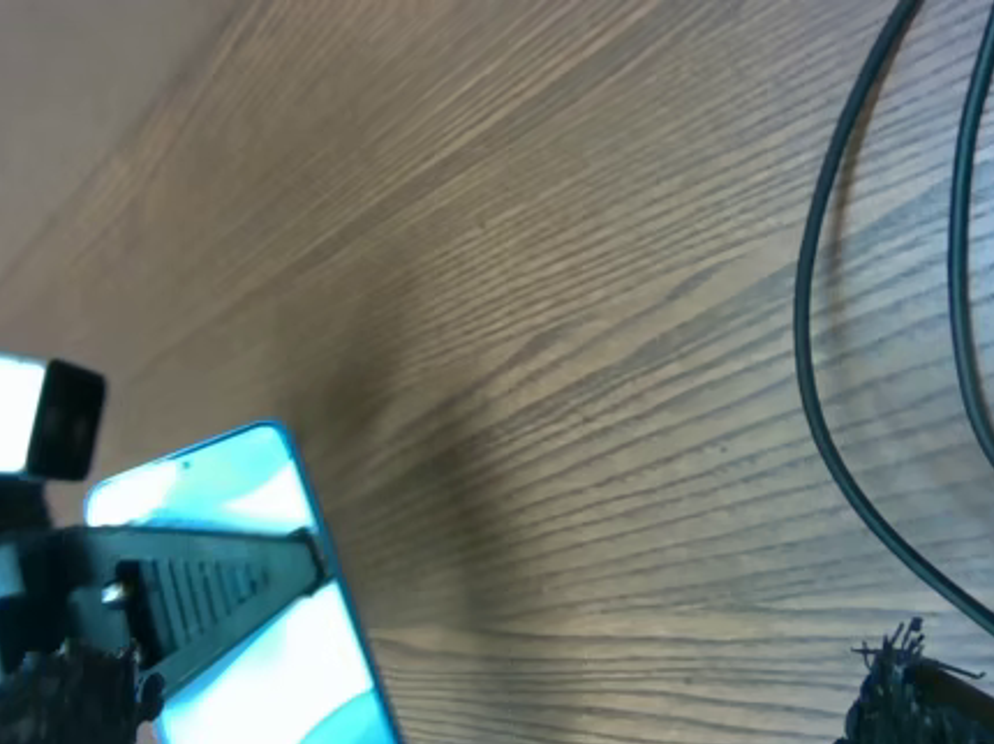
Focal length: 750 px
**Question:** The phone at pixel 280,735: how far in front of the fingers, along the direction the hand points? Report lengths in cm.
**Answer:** Around 11.2cm.

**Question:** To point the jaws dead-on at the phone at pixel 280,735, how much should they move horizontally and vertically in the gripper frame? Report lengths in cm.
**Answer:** 7.5cm left; 13.3cm down.

